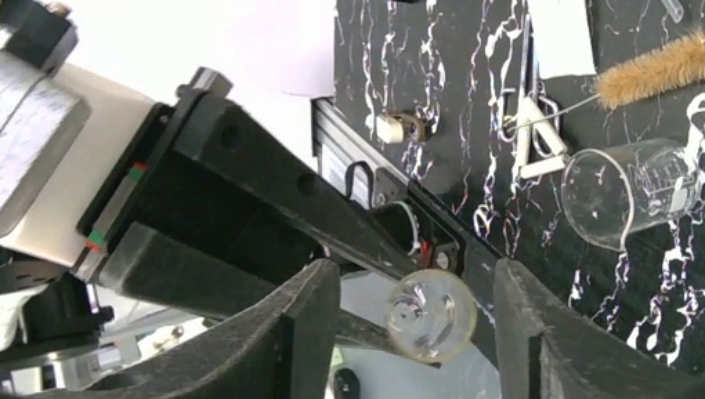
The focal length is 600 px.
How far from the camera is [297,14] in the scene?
84.9cm

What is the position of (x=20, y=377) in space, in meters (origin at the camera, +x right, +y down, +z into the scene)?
(-0.257, 0.140, 0.511)

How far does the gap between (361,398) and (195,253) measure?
0.905 meters

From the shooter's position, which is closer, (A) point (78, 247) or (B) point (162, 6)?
(A) point (78, 247)

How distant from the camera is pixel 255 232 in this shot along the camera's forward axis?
22.6 centimetres

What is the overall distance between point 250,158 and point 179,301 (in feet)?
0.170

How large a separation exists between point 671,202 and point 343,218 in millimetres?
213

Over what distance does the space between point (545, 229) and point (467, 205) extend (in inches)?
4.69

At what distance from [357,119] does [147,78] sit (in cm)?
27.3

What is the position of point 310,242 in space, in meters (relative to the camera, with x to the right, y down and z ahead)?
(-0.015, 0.017, 0.237)

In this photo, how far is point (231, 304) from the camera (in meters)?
0.212

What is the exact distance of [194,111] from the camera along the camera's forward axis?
0.204m

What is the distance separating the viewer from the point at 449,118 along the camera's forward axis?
59.7 centimetres

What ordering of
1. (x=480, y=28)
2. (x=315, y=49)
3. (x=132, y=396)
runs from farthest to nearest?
1. (x=315, y=49)
2. (x=480, y=28)
3. (x=132, y=396)

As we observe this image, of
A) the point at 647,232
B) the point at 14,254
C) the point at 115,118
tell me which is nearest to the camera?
the point at 115,118

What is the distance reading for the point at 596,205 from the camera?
0.411 metres

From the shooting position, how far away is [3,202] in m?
0.152

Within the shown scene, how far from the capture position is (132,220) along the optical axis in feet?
0.655

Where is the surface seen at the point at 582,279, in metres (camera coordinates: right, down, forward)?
(0.184, 0.064, 0.457)

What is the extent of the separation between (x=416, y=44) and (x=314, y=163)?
1.265 feet

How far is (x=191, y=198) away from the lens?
8.26 inches

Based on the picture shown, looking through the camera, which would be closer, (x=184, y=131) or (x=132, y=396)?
(x=132, y=396)

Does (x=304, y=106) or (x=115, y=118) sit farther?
(x=304, y=106)
